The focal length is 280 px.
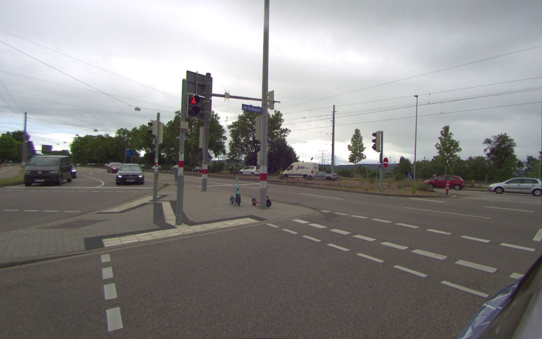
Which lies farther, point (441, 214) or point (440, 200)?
point (440, 200)

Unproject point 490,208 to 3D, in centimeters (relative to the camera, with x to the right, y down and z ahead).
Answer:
(844, 153, 1058)

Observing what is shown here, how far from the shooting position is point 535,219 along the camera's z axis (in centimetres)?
827

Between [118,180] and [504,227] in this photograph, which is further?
[118,180]

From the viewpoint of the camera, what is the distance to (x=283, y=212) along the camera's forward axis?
8816 mm

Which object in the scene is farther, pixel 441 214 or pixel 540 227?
pixel 441 214

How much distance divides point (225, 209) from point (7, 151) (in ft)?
316

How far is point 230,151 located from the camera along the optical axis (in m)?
66.0

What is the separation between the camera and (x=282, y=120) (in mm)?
61752

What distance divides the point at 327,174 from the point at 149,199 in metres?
26.0

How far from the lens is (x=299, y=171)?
4276cm

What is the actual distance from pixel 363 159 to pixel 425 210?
37.2 metres

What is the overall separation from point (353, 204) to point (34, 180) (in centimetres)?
1920

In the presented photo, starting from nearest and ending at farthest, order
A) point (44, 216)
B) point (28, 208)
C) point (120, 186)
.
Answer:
point (44, 216)
point (28, 208)
point (120, 186)

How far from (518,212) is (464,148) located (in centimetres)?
3246

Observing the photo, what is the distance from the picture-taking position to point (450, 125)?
124 ft

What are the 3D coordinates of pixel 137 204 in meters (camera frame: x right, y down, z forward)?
(-4.96, 1.41, 10.67)

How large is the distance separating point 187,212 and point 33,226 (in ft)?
12.5

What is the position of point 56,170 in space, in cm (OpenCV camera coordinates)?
(-1397, 26, 1858)

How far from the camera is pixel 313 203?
11272 mm

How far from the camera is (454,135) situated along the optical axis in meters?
37.4

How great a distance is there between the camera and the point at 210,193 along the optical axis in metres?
14.0

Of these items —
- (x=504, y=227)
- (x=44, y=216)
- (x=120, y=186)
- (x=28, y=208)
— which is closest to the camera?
(x=504, y=227)
